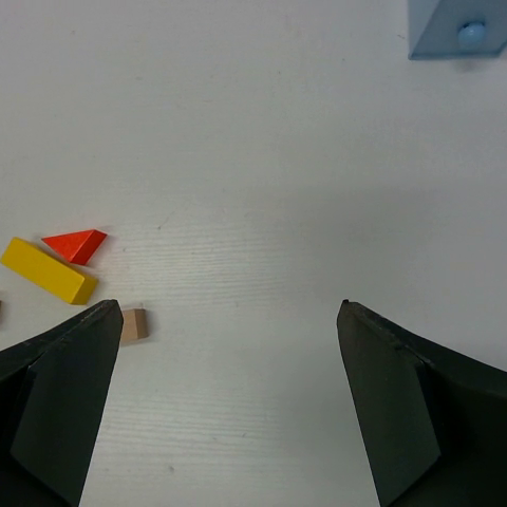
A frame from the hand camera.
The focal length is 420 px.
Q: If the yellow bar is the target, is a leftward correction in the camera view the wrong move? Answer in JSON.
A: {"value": "no"}
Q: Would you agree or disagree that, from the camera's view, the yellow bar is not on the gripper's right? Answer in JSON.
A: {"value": "agree"}
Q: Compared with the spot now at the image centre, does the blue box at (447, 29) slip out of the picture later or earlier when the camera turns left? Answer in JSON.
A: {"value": "earlier"}
